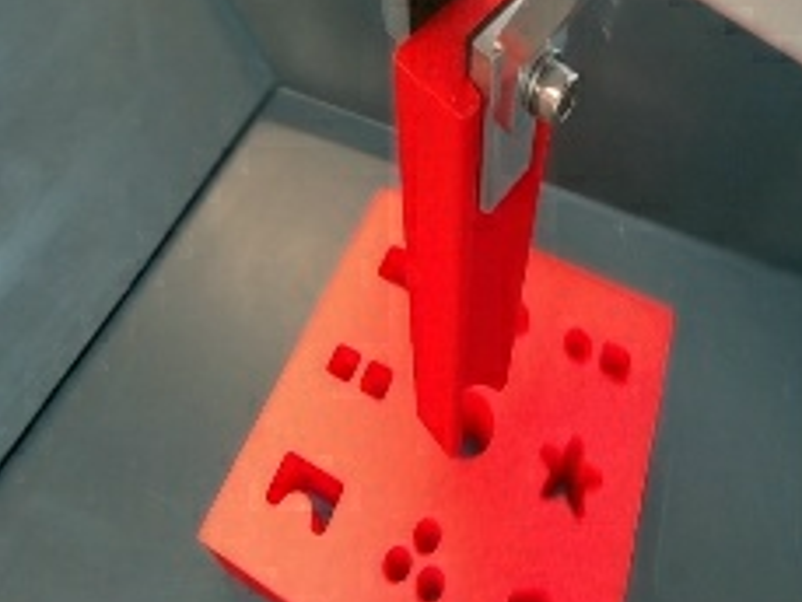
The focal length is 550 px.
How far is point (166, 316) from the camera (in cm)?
44.4
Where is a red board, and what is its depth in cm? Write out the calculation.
Position in the image: (341, 505)
Endpoints: (277, 389), (631, 540)
Apparent span = √((631 - 277)² + (540 - 389)²) = 385 px
Real span ≈ 22.5 cm
Distance = focal length × real span / apparent span = 550 × 22.5 / 385 = 32.1 cm
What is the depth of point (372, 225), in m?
0.419
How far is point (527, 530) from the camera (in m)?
0.309
